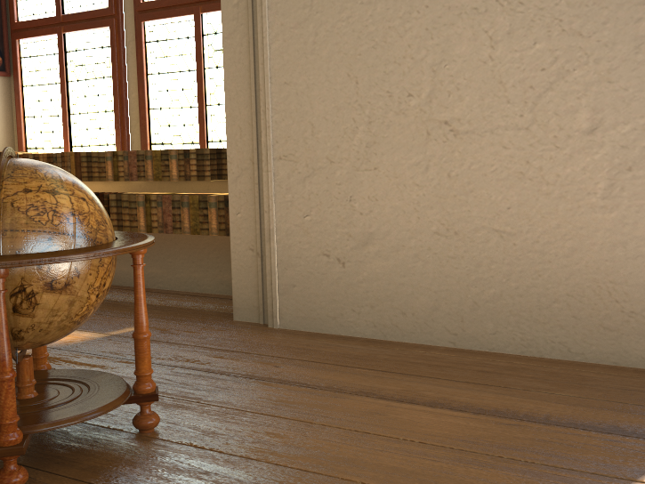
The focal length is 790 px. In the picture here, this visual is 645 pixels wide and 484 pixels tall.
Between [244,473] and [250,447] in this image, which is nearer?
[244,473]

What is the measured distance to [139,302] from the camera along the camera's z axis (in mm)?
3946

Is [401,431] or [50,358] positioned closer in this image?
[401,431]

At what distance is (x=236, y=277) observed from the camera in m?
6.56

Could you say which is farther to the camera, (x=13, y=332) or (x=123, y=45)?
(x=123, y=45)

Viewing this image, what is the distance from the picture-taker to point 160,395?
463 centimetres

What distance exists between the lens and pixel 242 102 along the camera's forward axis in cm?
633

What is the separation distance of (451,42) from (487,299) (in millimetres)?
1747

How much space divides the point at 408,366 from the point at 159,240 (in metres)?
3.95

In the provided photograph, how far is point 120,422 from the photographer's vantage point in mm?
4197

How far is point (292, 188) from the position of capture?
238 inches

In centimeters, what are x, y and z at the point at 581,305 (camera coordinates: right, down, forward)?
(165, 41, 497)

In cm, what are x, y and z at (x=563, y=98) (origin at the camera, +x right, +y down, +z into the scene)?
(151, -90, 488)

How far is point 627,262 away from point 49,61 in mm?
6647

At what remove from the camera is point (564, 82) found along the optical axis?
4.87 m

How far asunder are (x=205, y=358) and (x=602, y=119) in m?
3.02

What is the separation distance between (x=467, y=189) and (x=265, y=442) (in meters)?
2.34

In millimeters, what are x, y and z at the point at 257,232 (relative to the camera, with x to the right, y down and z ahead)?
(-521, -76, 6373)

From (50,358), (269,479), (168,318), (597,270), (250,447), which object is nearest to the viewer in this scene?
(269,479)

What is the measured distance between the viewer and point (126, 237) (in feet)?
13.0

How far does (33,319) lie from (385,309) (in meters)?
2.82

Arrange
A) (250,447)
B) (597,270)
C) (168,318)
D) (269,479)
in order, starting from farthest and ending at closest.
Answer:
(168,318), (597,270), (250,447), (269,479)

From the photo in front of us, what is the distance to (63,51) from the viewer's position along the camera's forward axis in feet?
28.0
